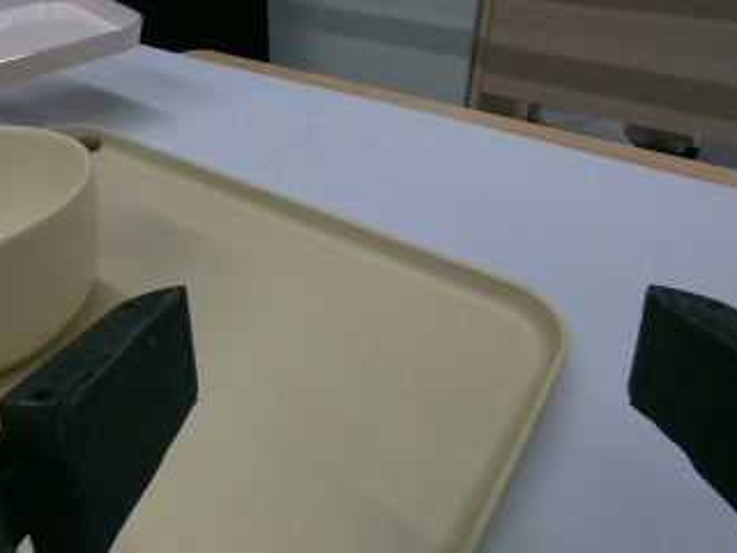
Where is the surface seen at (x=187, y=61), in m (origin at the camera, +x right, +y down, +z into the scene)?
(-0.205, -0.245, 0.566)

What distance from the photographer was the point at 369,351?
20.7cm

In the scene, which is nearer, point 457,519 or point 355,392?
point 457,519

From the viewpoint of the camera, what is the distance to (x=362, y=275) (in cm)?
24.9

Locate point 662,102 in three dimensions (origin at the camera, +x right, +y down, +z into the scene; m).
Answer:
(0.727, -0.431, 1.228)

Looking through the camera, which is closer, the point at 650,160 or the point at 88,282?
the point at 88,282

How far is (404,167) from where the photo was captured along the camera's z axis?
353 millimetres

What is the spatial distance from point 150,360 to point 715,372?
87mm

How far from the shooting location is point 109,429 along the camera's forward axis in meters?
0.066

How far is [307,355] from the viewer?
205 mm

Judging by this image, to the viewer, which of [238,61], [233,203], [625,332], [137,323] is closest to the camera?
[137,323]

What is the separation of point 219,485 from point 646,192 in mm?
315

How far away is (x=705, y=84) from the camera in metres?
1.159

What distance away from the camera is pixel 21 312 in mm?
170

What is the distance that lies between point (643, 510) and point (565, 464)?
2.6cm

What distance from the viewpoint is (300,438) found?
0.173 meters

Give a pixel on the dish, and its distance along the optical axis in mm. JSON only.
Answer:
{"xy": [17, 40], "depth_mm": 416}

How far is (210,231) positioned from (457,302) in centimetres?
14.1
